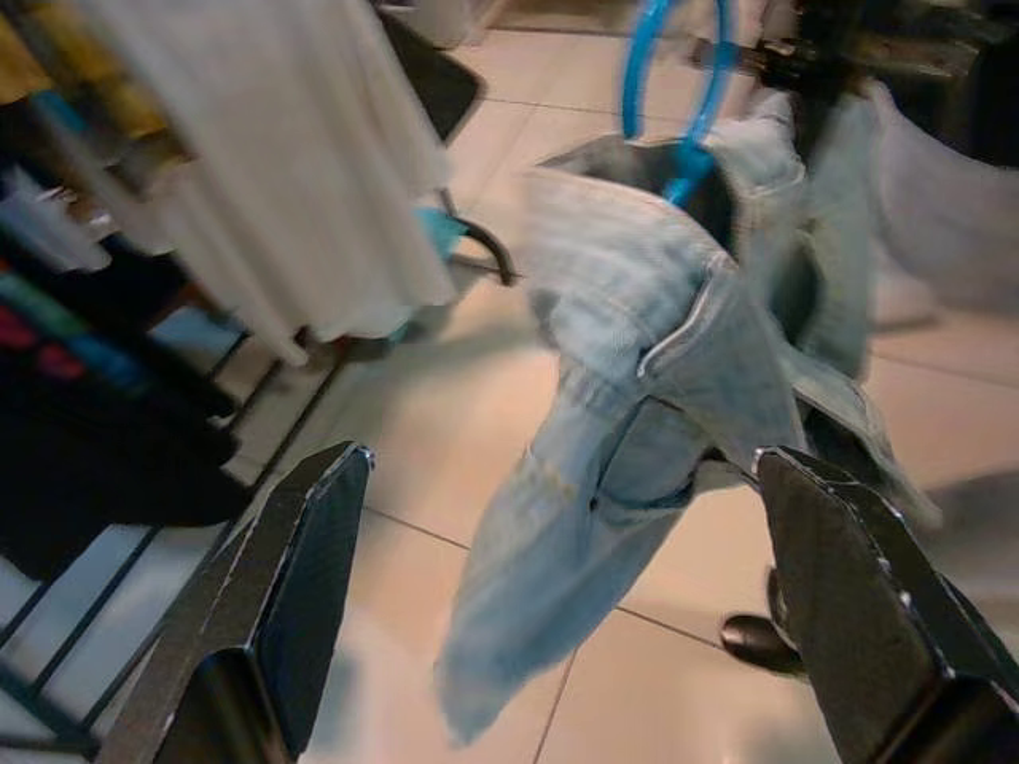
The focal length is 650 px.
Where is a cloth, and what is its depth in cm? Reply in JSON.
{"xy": [298, 115], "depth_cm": 81.5}
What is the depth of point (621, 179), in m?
0.259
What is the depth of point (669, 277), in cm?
24.1
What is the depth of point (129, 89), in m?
0.666
